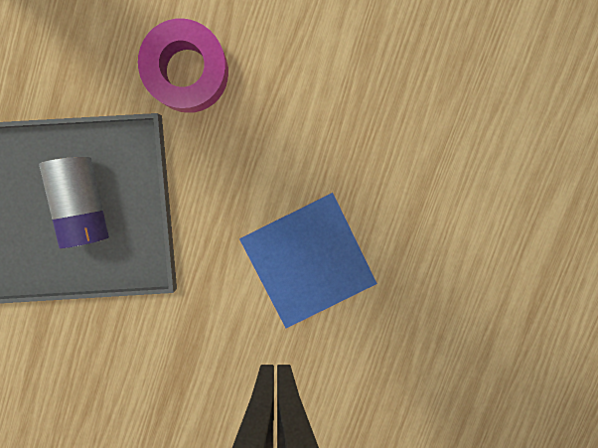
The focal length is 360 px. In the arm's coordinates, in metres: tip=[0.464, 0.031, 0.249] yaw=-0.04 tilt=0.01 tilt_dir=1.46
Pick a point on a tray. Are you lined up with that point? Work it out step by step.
Tray: at (8, 217)
Going straight down, the gripper lands at: (275, 270)
Offset right in the image ≈ -0.207 m
Offset up in the image ≈ 0.043 m
Image right, in the arm's axes = (cos(yaw), sin(yaw)) = (cos(-0.04), sin(-0.04)) = (0.999, -0.040)
Image up, in the arm's axes = (-sin(yaw), cos(yaw)) = (0.040, 0.999)
Move = offset right · image right + offset up · image up = -0.207 · (0.999, -0.040) + 0.043 · (0.040, 0.999) = (-0.205, 0.051) m
Goal = tip + move = (0.464, 0.031) + (-0.205, 0.051) = (0.259, 0.082) m
Length of the move = √((-0.205)² + 0.051²) = 0.211 m
Lined up (within 0.02 m)? 0.211 ≥ 0.02, so no
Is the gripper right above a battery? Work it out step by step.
Battery: at (74, 201)
Going straight down, the gripper lands at: (275, 270)
Offset right in the image ≈ -0.138 m
Offset up in the image ≈ 0.058 m
Image right, in the arm's axes = (cos(yaw), sin(yaw)) = (cos(-0.04), sin(-0.04)) = (0.999, -0.040)
Image up, in the arm's axes = (-sin(yaw), cos(yaw)) = (0.040, 0.999)
Move = offset right · image right + offset up · image up = -0.138 · (0.999, -0.040) + 0.058 · (0.040, 0.999) = (-0.136, 0.063) m
Goal = tip + move = (0.464, 0.031) + (-0.136, 0.063) = (0.328, 0.094) m
Length of the move = √((-0.136)² + 0.063²) = 0.150 m
Lined up (within 0.02 m)? 0.150 ≥ 0.02, so no
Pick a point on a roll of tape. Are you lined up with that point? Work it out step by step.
Roll of tape: at (169, 46)
Going straight down, the gripper lands at: (275, 270)
Offset right in the image ≈ -0.077 m
Offset up in the image ≈ 0.167 m
Image right, in the arm's axes = (cos(yaw), sin(yaw)) = (cos(-0.04), sin(-0.04)) = (0.999, -0.040)
Image up, in the arm's axes = (-sin(yaw), cos(yaw)) = (0.040, 0.999)
Move = offset right · image right + offset up · image up = -0.077 · (0.999, -0.040) + 0.167 · (0.040, 0.999) = (-0.070, 0.170) m
Goal = tip + move = (0.464, 0.031) + (-0.070, 0.170) = (0.394, 0.201) m
Length of the move = √((-0.070)² + 0.170²) = 0.184 m
Lined up (within 0.02 m)? 0.184 ≥ 0.02, so no
